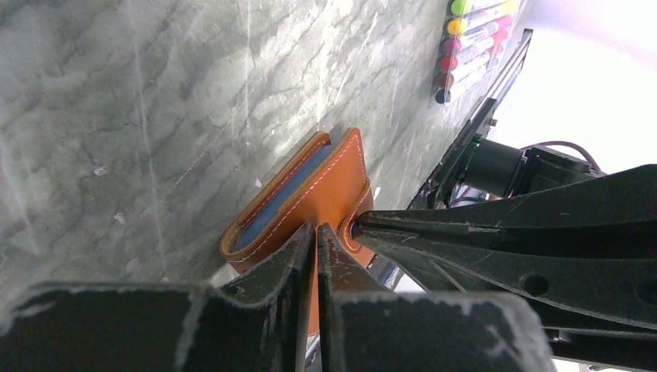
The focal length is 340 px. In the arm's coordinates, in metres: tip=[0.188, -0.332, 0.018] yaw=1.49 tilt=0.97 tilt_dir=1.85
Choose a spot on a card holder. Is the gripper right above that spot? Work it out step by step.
Card holder: at (318, 193)
Where the gripper would land: (286, 213)
Gap right in the image ≈ 0.006 m
Gap up in the image ≈ 0.015 m
Image right, in the arm's axes = (cos(yaw), sin(yaw)) = (cos(1.49), sin(1.49)) = (0.081, 0.997)
Image up, in the arm's axes = (-sin(yaw), cos(yaw)) = (-0.997, 0.081)
Move = gap right × image right + gap up × image up = 0.006 × (0.081, 0.997) + 0.015 × (-0.997, 0.081) = (-0.014, 0.007) m
Goal = tip + move = (0.188, -0.332) + (-0.014, 0.007) = (0.174, -0.325) m
Length of the move = √((-0.014)² + 0.007²) = 0.016 m
Lined up (within 0.02 m)? 0.016 < 0.02, so yes
